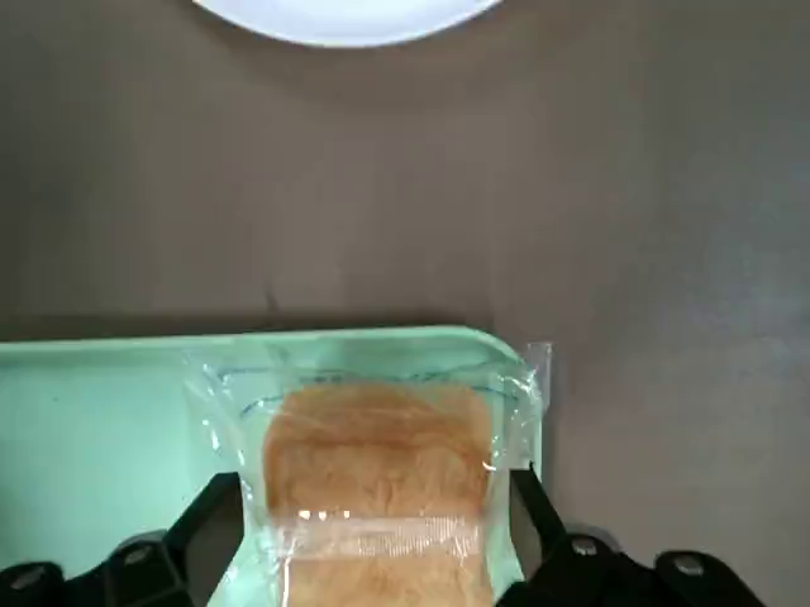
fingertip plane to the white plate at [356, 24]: 2.8 cm
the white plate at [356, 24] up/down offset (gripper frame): 14.8 cm up
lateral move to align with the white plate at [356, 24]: 0.9 cm to the left
